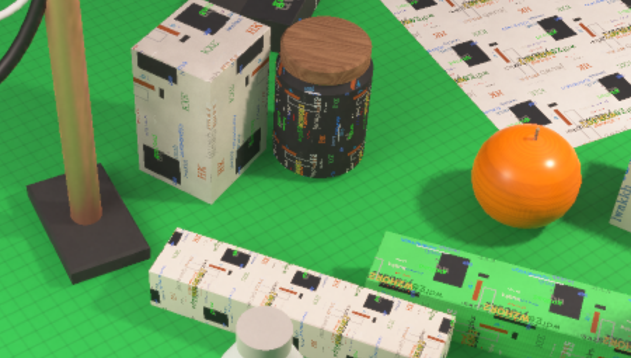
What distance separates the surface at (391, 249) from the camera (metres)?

In camera coordinates, the surface at (391, 249) has a depth of 0.798 m.

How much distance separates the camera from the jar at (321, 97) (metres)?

Relative to the camera, the jar at (321, 97) sits at a depth of 0.837 m.

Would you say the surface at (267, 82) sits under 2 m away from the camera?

yep

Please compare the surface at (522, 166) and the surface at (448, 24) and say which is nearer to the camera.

Comparing the surface at (522, 166) and the surface at (448, 24), the smaller distance from the camera belongs to the surface at (522, 166).

